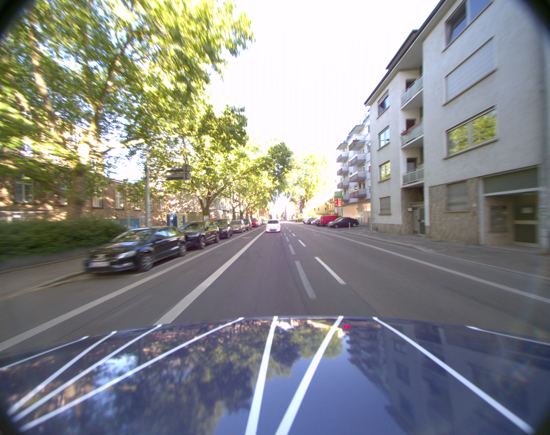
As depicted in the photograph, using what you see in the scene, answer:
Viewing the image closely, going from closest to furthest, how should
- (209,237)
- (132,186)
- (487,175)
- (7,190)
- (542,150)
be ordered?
1. (542,150)
2. (487,175)
3. (209,237)
4. (7,190)
5. (132,186)

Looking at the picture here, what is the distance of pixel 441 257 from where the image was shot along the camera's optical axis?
8.17m

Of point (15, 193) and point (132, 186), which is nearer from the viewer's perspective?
point (15, 193)

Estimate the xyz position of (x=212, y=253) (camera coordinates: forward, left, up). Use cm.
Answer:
(988, 328, -174)

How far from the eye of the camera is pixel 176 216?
25.3m

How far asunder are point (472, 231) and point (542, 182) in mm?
3146

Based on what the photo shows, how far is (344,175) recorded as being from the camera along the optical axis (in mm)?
41125

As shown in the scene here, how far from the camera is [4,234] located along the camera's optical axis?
244 inches

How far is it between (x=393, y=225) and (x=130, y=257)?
16.5m

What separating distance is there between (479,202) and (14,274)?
17.8 meters

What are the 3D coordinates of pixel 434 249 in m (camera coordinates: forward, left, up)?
(9.42, -7.71, -1.45)

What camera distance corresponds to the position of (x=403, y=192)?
14.0 m

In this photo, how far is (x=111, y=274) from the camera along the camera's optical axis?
214 inches

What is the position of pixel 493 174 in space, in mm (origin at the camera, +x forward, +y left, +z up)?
(8031, -9027, 1878)

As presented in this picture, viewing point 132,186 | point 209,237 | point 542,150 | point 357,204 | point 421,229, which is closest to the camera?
point 542,150

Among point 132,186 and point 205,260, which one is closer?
point 205,260

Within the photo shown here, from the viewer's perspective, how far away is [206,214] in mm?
25553

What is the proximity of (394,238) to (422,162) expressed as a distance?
226 inches

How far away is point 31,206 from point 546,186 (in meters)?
34.8

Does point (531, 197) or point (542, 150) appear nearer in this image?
point (542, 150)

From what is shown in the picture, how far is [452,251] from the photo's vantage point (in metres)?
8.82

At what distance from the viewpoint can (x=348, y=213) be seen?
43748 mm

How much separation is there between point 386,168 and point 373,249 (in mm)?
9362
